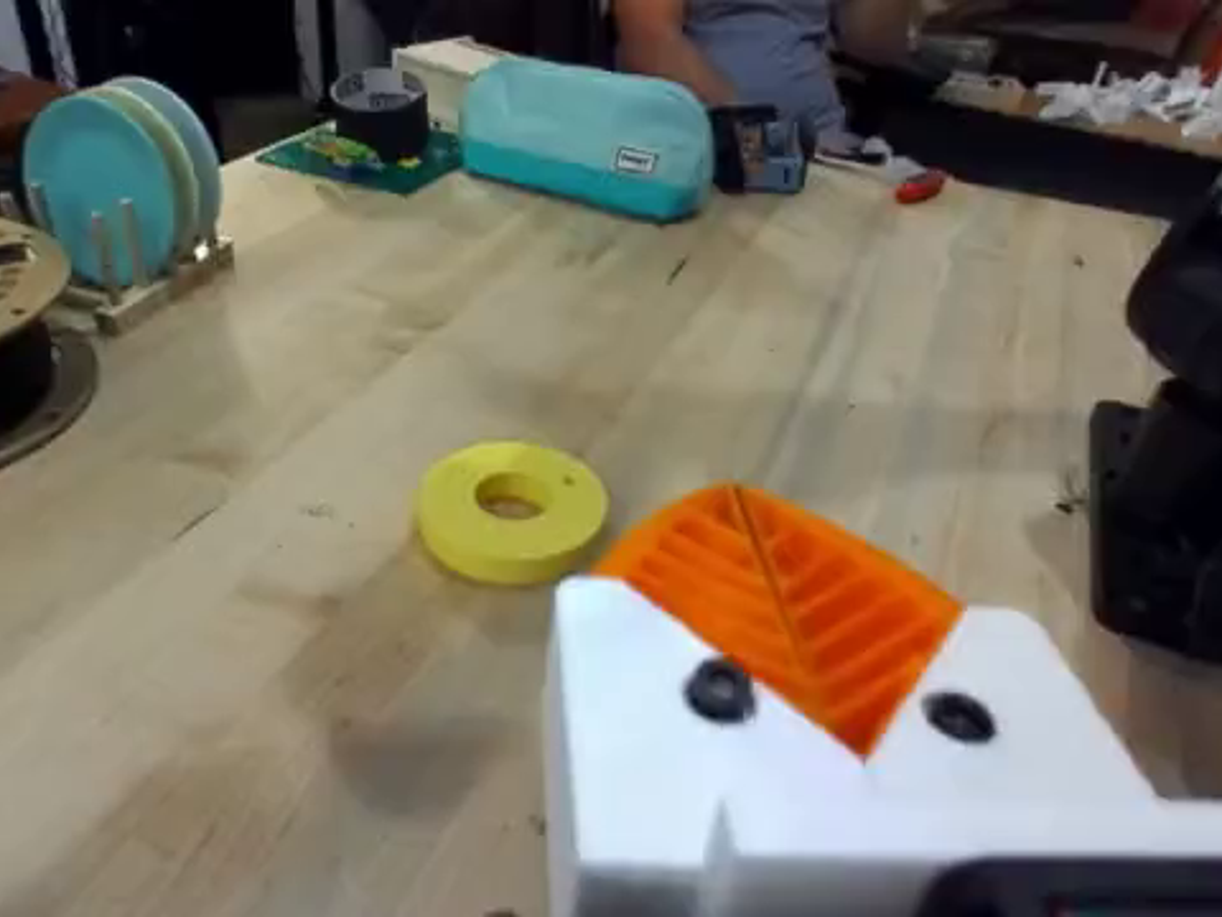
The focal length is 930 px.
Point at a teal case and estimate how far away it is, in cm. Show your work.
Location: (589, 136)
Opposite edges: (464, 107), (710, 161)
Size in pixels = sqrt((710 - 464)^2 + (161 - 107)^2) = 252 px
Actual size: about 22.2 cm
Depth = focal length * actual size / size in pixels = 930 * 22.2 / 252 = 81.9 cm
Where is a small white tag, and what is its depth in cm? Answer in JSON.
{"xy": [635, 161], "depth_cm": 74.8}
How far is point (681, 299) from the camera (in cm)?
64.6
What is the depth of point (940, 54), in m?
1.641
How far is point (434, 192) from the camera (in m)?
0.791
